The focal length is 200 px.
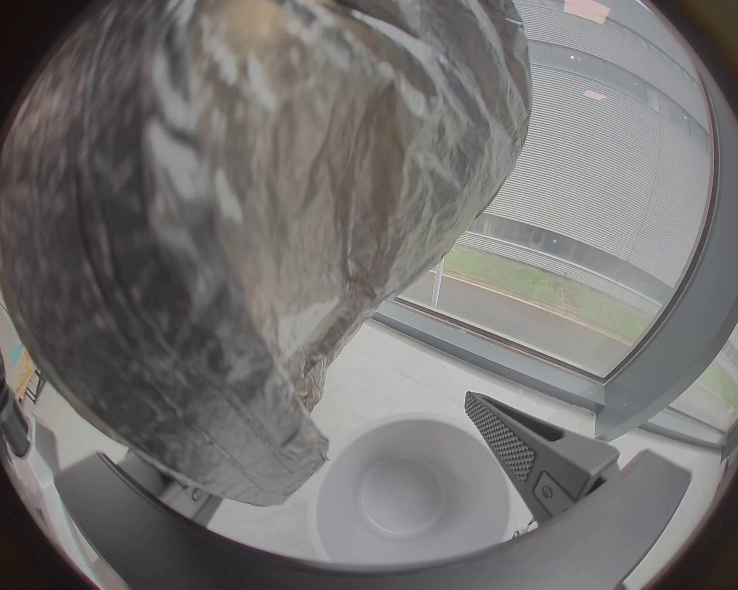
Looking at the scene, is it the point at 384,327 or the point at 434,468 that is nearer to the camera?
the point at 434,468

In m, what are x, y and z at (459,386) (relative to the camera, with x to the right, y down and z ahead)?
(0.232, 0.229, 0.451)

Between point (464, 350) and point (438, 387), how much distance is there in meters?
0.119

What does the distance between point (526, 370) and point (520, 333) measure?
3.98 inches

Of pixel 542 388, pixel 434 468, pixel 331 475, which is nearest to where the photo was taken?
pixel 331 475

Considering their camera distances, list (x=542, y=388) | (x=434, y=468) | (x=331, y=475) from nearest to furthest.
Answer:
(x=331, y=475) < (x=434, y=468) < (x=542, y=388)

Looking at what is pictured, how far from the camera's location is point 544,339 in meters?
0.412

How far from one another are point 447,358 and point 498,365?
13.7cm

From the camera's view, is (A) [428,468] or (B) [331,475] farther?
(A) [428,468]

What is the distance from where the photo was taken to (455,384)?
458 millimetres

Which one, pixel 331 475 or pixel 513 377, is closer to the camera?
pixel 331 475

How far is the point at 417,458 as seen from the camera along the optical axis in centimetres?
26.9

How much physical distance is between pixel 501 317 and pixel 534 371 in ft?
0.554

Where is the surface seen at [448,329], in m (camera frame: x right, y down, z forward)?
(0.226, 0.093, 0.536)

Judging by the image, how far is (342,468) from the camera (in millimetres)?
202

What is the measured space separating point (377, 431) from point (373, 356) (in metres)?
0.335

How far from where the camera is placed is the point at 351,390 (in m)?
0.484

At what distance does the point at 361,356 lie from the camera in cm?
55.5

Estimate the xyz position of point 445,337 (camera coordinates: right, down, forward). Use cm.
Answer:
(20.9, 11.3, 51.7)

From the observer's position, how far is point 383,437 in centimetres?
22.6

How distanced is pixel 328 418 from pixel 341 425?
0.121 ft

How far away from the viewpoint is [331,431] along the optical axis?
1.345ft

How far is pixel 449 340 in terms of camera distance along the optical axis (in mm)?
508
